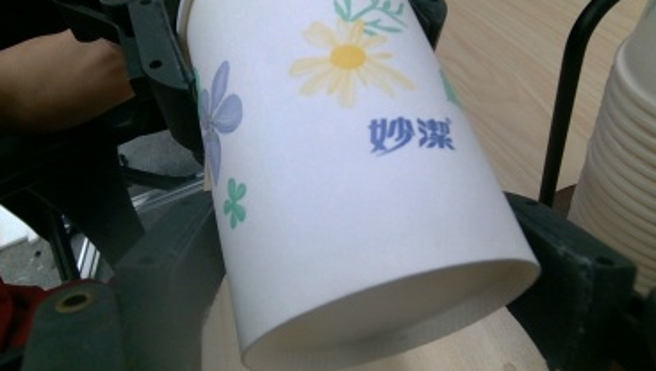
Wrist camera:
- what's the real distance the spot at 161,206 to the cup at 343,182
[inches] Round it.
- roughly 53 inches
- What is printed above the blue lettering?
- A yellow flower
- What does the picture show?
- A dark gripper holds a printed white paper cup above a light wood-look surface, with a stack of pale cups at the right.
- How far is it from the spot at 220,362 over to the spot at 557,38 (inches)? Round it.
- About 14 inches, straight-line.
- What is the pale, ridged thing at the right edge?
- A stack of cups
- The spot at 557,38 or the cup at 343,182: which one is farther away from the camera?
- It's the spot at 557,38.
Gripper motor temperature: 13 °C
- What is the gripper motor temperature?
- 13 °C
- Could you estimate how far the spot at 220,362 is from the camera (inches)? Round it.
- Depth: 8 inches.
